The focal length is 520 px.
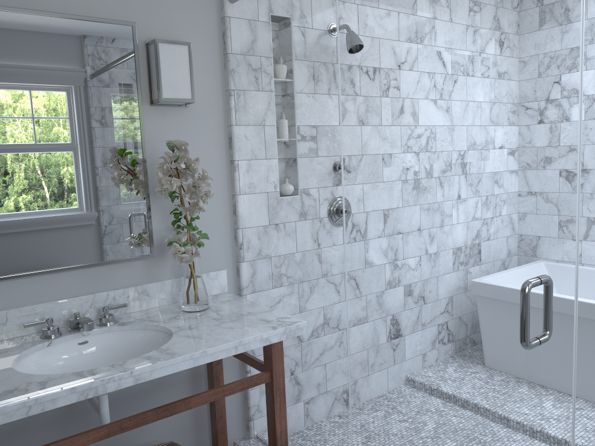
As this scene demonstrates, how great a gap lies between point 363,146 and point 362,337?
186cm

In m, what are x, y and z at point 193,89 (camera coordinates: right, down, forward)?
(-0.45, -0.57, 2.20)

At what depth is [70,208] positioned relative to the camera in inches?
78.9

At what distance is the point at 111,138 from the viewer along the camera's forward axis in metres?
2.08

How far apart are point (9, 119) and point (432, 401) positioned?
3.37 metres

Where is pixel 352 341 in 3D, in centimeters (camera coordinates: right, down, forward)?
(46, 98, 428)

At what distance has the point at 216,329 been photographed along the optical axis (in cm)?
192

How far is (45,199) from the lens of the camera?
6.39 feet

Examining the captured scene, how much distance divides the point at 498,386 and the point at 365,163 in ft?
7.42

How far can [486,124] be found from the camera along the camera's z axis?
5292 mm

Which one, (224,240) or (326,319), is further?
(326,319)

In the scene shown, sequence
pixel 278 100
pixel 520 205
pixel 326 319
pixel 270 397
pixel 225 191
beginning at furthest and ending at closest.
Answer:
pixel 278 100 → pixel 520 205 → pixel 326 319 → pixel 225 191 → pixel 270 397

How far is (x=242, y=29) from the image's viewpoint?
5.86 metres

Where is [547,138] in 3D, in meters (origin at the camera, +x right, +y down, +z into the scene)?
(2.52, -0.85, 5.20)

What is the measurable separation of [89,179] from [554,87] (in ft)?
16.1

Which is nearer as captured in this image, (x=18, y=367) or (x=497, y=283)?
(x=18, y=367)

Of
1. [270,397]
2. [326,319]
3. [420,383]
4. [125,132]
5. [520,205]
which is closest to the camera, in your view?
[270,397]

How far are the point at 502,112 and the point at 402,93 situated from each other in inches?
43.4

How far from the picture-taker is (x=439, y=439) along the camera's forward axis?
11.4ft

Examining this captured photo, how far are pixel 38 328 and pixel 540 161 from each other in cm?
479

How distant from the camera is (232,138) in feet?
7.87

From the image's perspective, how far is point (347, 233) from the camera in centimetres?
465
